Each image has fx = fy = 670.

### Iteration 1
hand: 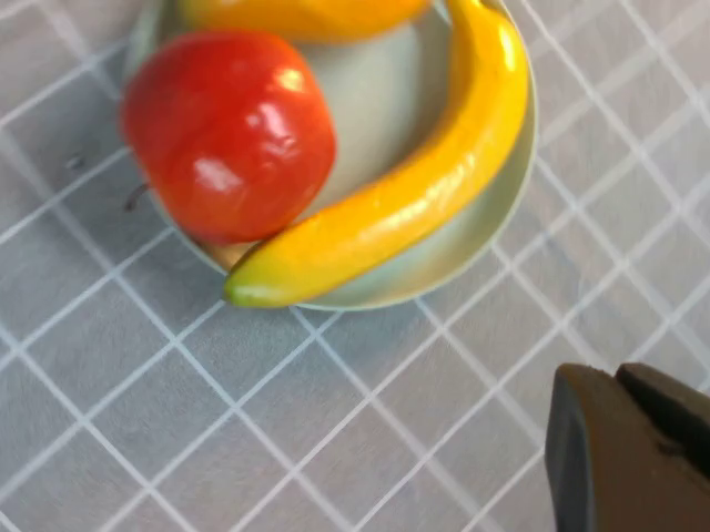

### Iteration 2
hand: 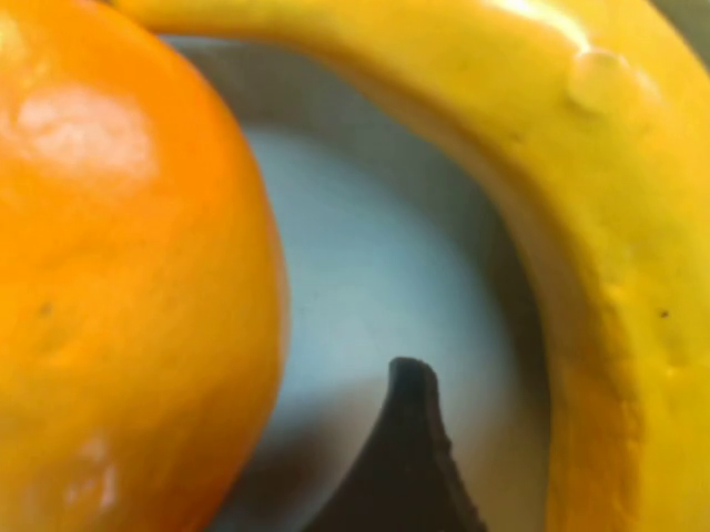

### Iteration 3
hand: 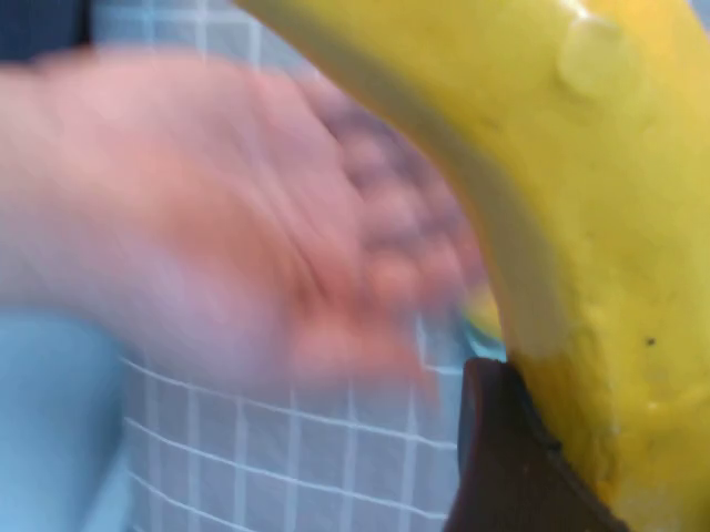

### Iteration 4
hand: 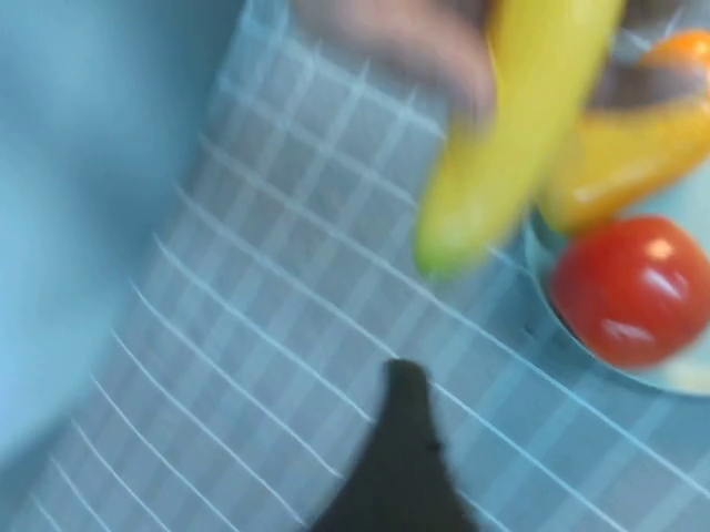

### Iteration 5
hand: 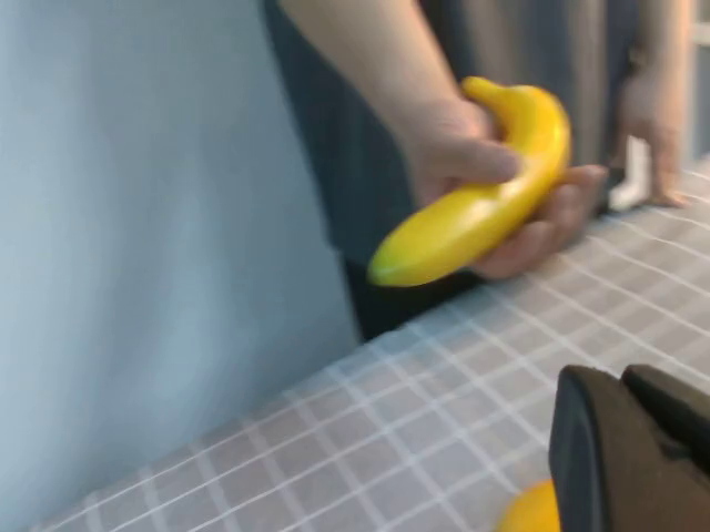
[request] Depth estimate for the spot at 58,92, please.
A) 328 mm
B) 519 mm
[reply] B) 519 mm
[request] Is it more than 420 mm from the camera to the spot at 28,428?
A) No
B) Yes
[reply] B) Yes
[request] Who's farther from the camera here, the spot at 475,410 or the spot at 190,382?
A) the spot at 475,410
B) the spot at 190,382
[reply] B) the spot at 190,382
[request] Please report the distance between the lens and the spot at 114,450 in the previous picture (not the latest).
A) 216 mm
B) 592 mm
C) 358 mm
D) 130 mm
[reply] B) 592 mm
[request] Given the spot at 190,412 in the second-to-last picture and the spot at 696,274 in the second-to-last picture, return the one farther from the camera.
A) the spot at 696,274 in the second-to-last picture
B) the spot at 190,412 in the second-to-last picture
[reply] B) the spot at 190,412 in the second-to-last picture
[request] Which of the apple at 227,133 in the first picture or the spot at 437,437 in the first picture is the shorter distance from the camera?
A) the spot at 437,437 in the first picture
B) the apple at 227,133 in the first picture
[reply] B) the apple at 227,133 in the first picture
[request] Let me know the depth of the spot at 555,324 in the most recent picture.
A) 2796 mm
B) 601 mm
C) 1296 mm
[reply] B) 601 mm
